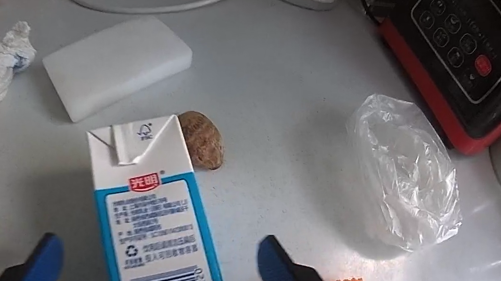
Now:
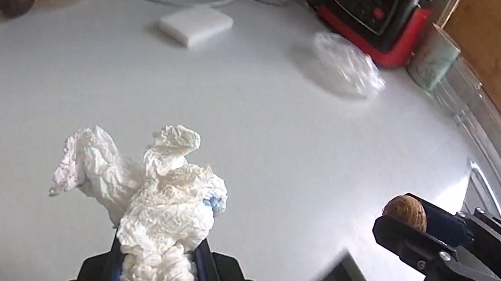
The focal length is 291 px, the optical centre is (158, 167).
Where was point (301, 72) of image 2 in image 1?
[309, 186]
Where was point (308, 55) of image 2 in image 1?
[337, 137]
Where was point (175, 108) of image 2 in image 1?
hidden
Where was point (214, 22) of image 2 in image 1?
[148, 59]
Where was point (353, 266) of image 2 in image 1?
out of view
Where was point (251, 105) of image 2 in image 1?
out of view
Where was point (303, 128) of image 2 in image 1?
out of view
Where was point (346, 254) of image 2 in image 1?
out of view
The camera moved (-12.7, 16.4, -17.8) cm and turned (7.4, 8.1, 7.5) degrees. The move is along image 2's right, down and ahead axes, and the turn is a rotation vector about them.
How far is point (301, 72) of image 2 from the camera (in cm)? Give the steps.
In image 1: (309, 186)
Lens distortion: too large to triangulate
Depth ≈ 37.0 cm
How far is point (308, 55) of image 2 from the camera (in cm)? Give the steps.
In image 1: (337, 137)
Lens distortion: too large to triangulate
Depth ≈ 40.0 cm
